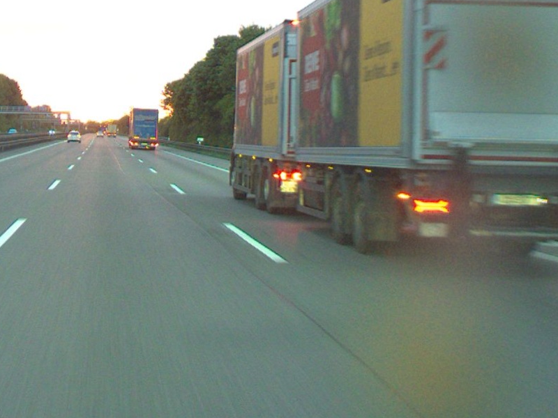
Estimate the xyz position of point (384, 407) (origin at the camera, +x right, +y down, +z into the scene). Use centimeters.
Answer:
(60, 110, 680)

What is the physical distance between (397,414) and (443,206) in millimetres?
5832

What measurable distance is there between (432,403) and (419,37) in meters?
6.64

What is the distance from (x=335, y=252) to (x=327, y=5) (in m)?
3.95

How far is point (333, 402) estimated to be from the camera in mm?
6923

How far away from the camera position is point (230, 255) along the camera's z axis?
1560cm

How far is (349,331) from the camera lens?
31.1 feet

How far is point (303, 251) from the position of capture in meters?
16.4

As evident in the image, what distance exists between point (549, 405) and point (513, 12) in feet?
19.8

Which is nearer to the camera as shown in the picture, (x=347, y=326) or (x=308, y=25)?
(x=347, y=326)

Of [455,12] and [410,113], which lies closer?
[455,12]

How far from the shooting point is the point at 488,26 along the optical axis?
39.8 ft

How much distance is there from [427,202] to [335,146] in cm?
394

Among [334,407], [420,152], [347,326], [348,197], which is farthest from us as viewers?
[348,197]

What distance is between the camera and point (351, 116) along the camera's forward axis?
53.4 feet

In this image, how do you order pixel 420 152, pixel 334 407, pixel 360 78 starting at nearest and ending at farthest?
pixel 334 407 → pixel 420 152 → pixel 360 78

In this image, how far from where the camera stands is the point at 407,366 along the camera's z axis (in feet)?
26.5

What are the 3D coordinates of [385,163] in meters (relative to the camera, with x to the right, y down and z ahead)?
(1.33, -0.56, 14.49)

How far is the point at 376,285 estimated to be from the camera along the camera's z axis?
501 inches

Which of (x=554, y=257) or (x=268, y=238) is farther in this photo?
(x=268, y=238)

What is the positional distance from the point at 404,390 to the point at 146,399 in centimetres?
163

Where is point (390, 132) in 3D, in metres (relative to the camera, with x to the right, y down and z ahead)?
(1.37, -0.91, 14.14)

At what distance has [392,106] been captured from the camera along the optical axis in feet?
46.3
